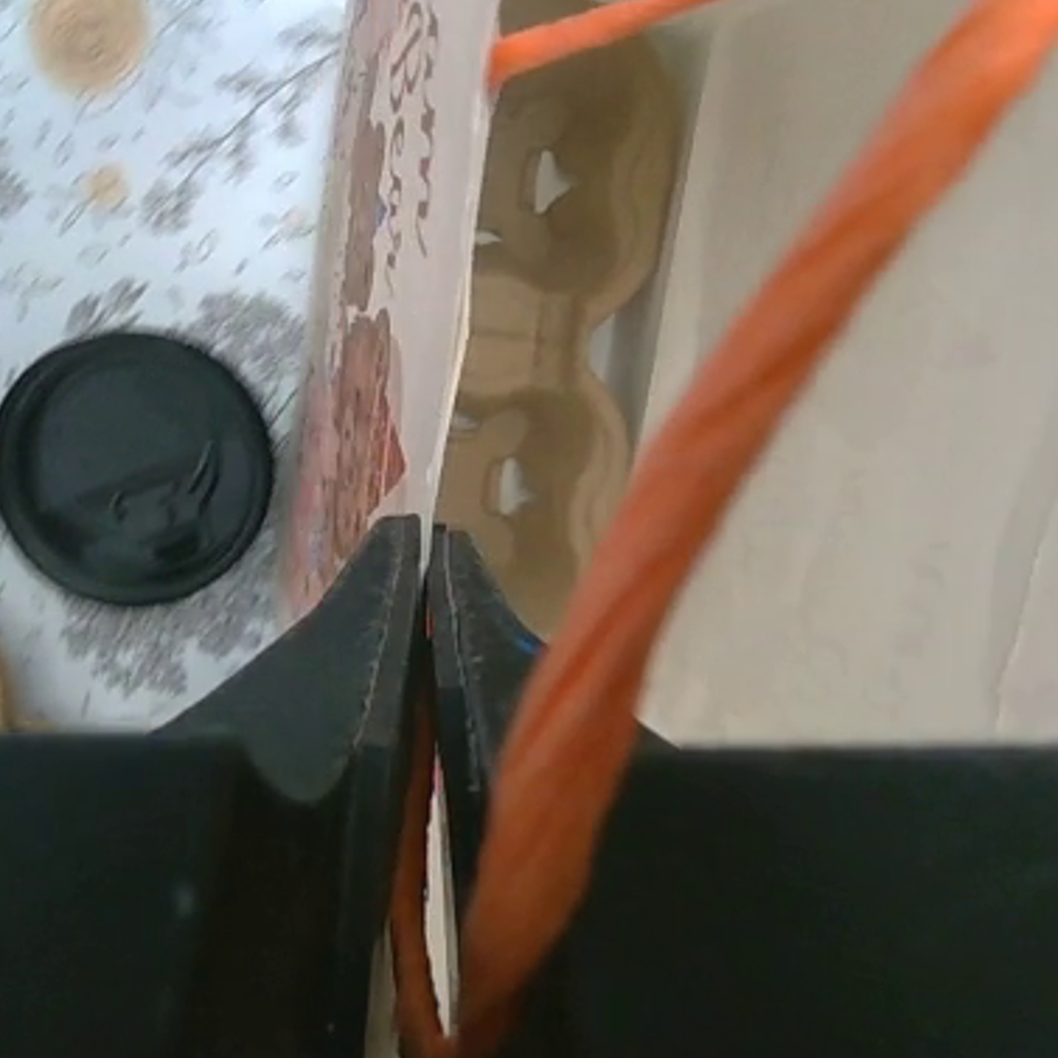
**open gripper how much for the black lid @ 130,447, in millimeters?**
I'd estimate 92 mm.

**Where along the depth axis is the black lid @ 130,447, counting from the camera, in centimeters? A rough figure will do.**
Somewhere near 37 cm.

